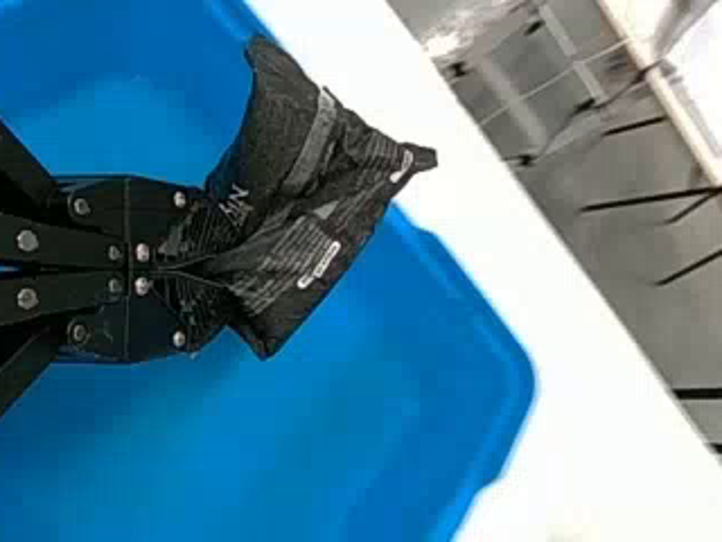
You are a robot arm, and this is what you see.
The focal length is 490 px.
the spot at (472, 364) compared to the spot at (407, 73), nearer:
the spot at (472, 364)
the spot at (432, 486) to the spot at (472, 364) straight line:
7.8 centimetres
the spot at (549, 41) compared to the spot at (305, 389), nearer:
the spot at (305, 389)
